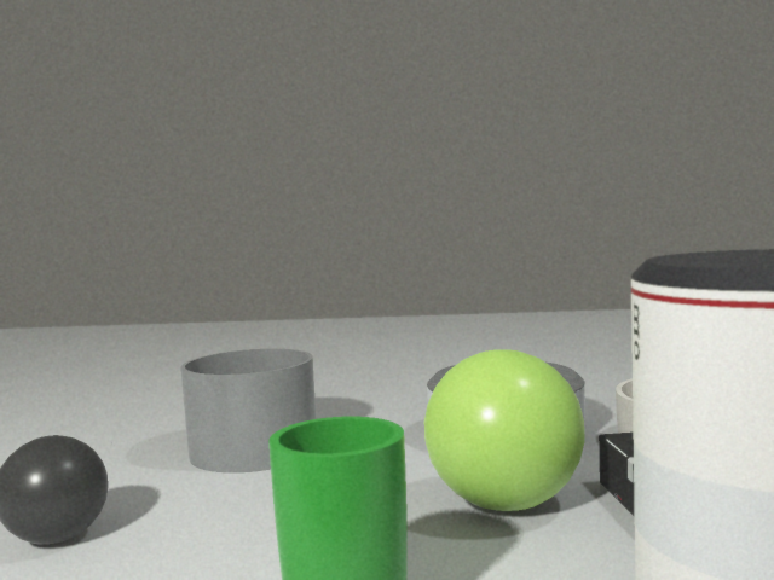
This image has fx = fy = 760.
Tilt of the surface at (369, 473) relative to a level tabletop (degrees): 90 degrees
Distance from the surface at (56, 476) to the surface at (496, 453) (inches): 6.7 inches
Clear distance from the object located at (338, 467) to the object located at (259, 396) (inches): 5.4 inches
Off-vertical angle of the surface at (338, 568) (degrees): 2 degrees
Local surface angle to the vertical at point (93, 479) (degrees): 14 degrees
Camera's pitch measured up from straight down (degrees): 84 degrees
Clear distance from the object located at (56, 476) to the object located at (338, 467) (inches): 4.1 inches
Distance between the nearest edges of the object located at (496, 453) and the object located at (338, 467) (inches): 2.3 inches
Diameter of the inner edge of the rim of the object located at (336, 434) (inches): 1.4 inches
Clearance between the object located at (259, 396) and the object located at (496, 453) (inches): 3.4 inches
